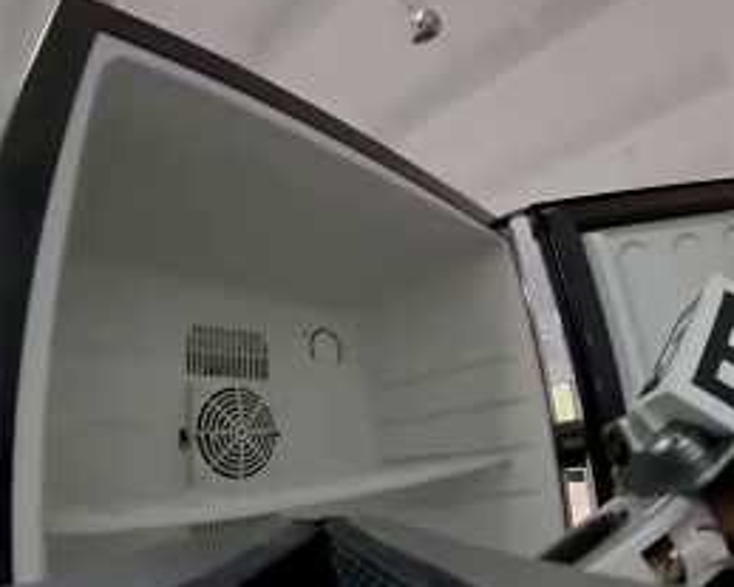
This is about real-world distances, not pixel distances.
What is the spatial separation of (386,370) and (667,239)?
32.6cm

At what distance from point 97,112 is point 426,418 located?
391mm

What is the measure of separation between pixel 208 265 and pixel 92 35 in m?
0.232

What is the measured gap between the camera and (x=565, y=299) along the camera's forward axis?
0.374 metres

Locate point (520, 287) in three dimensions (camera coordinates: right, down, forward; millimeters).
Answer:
(150, -6, 411)

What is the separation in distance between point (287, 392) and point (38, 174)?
1.115 ft

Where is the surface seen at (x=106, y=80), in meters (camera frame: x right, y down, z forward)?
(-0.119, -0.100, 0.165)

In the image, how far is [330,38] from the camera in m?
2.789

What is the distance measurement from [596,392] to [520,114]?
3937 millimetres

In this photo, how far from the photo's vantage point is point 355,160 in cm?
27.1

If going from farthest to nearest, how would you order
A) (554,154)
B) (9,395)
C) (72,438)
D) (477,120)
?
(554,154) → (477,120) → (72,438) → (9,395)

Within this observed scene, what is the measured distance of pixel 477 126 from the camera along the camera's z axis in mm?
3788

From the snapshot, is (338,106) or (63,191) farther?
(338,106)

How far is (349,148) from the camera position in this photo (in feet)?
0.887

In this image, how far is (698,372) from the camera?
0.140 meters

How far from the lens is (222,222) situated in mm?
307

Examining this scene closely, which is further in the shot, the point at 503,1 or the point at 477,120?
the point at 477,120

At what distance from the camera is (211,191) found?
267 mm

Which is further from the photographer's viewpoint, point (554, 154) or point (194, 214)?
point (554, 154)

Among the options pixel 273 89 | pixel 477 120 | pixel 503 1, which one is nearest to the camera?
pixel 273 89

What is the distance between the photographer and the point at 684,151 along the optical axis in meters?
4.015

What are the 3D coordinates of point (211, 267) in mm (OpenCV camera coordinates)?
(-140, -23, 368)

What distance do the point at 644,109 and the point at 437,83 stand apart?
6.899 ft
